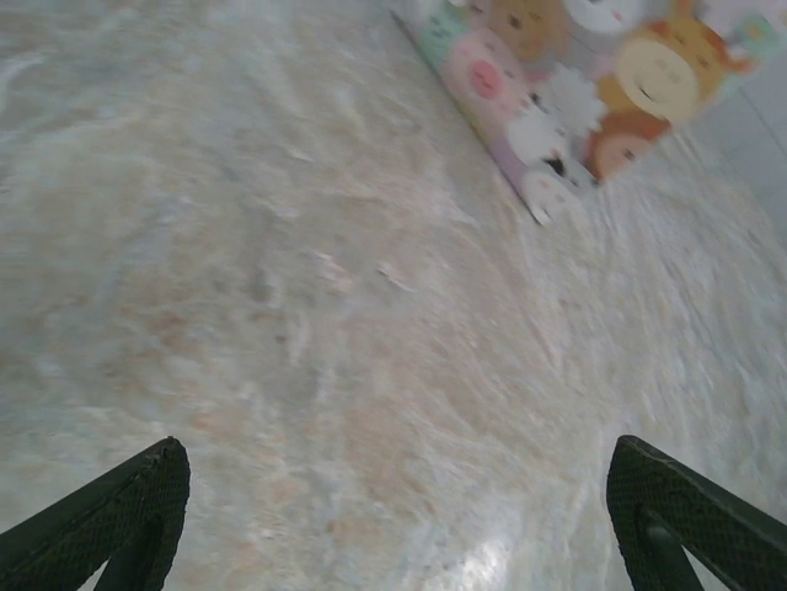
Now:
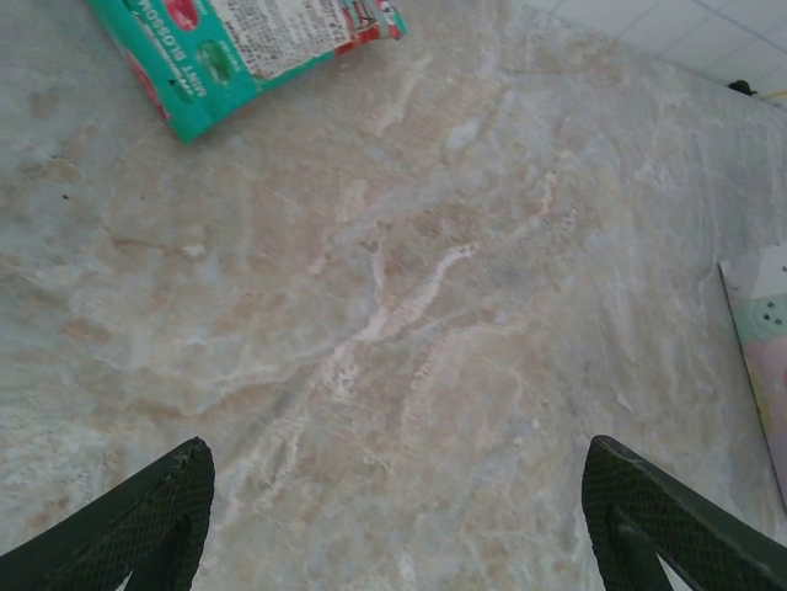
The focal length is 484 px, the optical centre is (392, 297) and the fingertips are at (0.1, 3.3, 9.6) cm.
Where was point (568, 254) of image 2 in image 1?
[184, 35]
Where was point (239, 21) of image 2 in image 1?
out of view
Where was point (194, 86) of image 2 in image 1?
out of view
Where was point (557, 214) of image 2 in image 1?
[157, 2]
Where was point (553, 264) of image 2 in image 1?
[165, 48]
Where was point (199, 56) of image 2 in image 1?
out of view
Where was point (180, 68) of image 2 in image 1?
out of view
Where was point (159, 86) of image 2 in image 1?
out of view
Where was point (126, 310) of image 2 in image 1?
out of view
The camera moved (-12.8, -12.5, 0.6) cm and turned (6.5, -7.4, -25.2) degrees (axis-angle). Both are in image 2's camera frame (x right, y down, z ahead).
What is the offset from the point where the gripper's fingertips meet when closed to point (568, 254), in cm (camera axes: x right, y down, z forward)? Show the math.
Match in image 1: (184, 35)
Lens distortion: small
Corrected for the turn = (184, 35) rotated by (-6.5, 7.4, 25.2) degrees = (369, 63)
Parallax in x = 369 − 568 = -199 px
Pixels from centre = 369 − 392 = -23 px
Depth = (focal length × move right − pixels from centre × move ahead) / parallax = (484 × (-12.8) − (-23) × 0.6) / (-199) = (-6195.2 − (-13.8)) / (-199) = -6181.4 / (-199) = 31.1 cm
Right of the camera = (x − centre x) × depth / focal length = (568 − 392) × 31.1 / 484 = 11.3 cm
Down from the camera = (y − centre y) × depth / focal length = (254 − 297) × 31.1 / 484 = -2.8 cm
Offset = (right, down, depth) − fingertips = (11.3, -2.8, 31.1) − (0.1, 3.3, 9.6) = (11.2, -6.1, 21.5) cm
Between the fingers? no
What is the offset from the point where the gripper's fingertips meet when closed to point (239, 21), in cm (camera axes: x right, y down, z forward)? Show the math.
Match in image 1: out of view, so can't triangulate
Estimated depth ≈ 20.5 cm
Right of the camera ≈ -6.6 cm
Down from the camera ≈ -11.8 cm
Offset = (right, down, depth) − fingertips = (-6.6, -11.8, 20.5) − (0.1, 3.3, 9.6) = (-6.7, -15.1, 10.9) cm
Between the fingers? no
